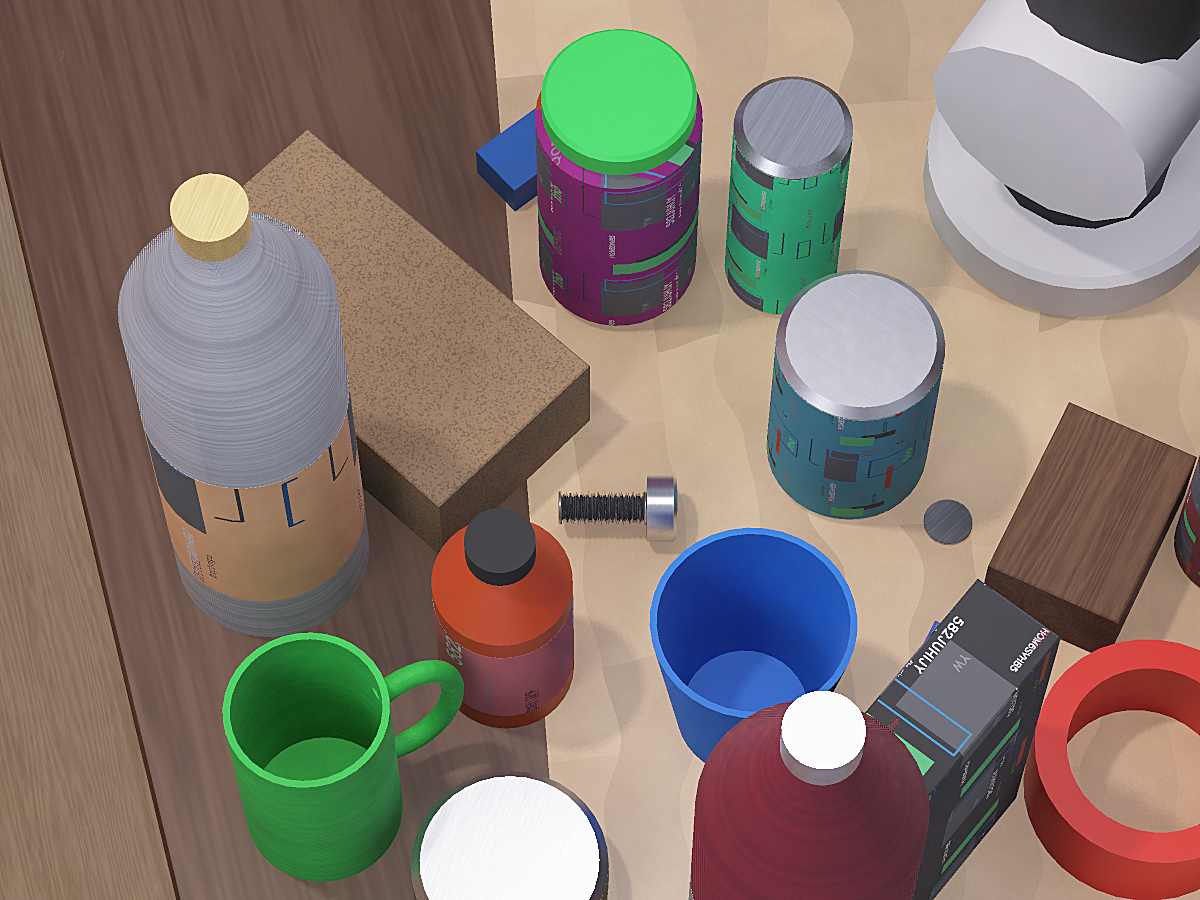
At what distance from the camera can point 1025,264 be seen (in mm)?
1728

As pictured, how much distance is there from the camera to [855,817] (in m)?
1.355

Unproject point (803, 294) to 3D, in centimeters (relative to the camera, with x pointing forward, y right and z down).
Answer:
(163.6, 8.9, -6.8)

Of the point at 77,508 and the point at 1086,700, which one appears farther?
the point at 77,508

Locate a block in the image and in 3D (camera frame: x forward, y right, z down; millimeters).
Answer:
(1089, 527), at (1660, 218, 34)

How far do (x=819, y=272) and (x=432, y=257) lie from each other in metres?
0.179

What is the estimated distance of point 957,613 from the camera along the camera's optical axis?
1492 millimetres

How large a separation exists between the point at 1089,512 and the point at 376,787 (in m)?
0.346

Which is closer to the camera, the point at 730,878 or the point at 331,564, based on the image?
the point at 730,878

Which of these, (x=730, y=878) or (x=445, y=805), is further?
(x=445, y=805)

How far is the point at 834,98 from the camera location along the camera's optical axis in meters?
1.652

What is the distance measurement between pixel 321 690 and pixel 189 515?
0.315ft

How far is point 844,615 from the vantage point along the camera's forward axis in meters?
1.588

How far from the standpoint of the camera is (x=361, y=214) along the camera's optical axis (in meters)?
1.715

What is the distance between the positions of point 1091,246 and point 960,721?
341mm

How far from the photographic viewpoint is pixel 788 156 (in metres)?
1.638

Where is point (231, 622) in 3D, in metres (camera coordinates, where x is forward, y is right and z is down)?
(1.676, -0.166, 0.078)

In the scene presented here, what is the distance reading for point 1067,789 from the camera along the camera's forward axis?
1.599m

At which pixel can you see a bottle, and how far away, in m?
[247, 412], 1.483 m
